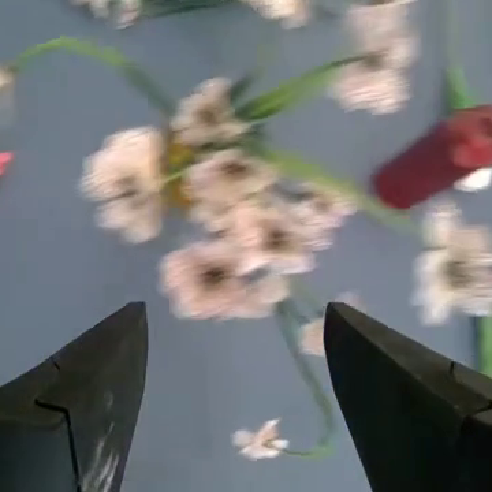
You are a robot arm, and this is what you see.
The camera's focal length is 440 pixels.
To put the red vase at the image centre by turning the camera, should the camera turn left or right?
right

Which way, right or left, should you tell someone standing behind the camera and facing the same way to turn so the red vase is straight ahead?
right

